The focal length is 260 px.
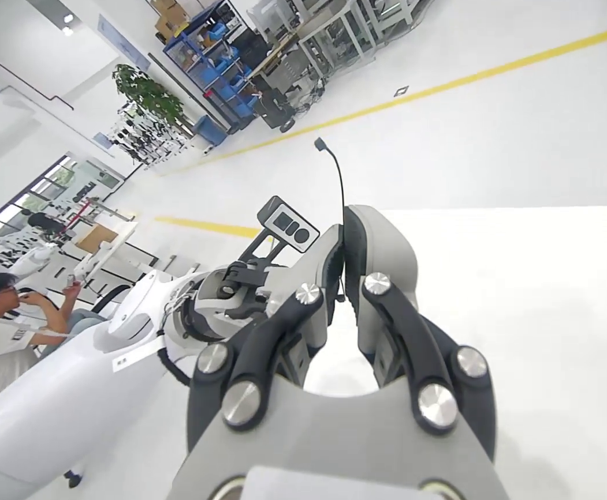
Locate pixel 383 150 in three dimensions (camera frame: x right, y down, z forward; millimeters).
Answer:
(627, -780, 1849)

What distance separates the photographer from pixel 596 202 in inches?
32.39

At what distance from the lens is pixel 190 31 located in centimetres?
396.0

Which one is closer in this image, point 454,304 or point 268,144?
point 454,304

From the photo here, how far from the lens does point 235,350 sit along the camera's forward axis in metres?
0.081

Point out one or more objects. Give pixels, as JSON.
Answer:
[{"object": "zip tie", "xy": [321, 144]}]

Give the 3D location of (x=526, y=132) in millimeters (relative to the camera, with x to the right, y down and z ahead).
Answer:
(1190, -628, 1144)

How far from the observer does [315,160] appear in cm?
245.4

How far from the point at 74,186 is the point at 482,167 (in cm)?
752.7

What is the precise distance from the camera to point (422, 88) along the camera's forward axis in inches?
76.62

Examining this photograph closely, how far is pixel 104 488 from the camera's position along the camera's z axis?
6.039 feet

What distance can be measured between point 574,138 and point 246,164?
11.271ft

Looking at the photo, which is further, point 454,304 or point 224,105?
point 224,105

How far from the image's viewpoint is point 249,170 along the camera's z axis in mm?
3399

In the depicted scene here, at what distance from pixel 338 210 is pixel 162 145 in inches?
225.22

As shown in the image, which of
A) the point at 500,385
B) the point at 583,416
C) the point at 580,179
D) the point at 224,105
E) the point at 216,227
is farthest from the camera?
the point at 224,105

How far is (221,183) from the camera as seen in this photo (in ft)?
12.515

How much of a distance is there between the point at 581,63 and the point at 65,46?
769.3 cm
